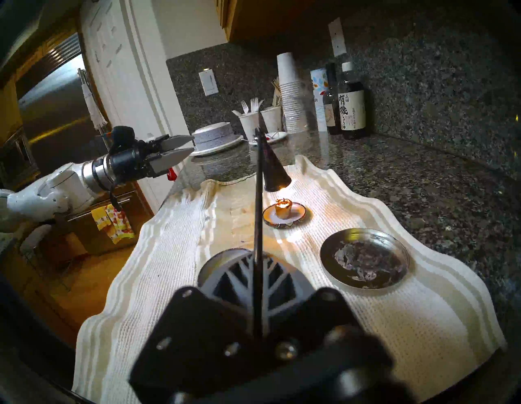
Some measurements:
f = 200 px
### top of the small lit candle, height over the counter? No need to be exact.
Around 32 millimeters.

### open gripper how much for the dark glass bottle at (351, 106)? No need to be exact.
Around 68 millimeters.

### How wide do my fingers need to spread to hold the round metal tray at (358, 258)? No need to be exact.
Around 83 millimeters.

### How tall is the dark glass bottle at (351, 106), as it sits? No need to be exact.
Around 180 millimeters.

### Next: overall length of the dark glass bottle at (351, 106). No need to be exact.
Around 202 millimeters.

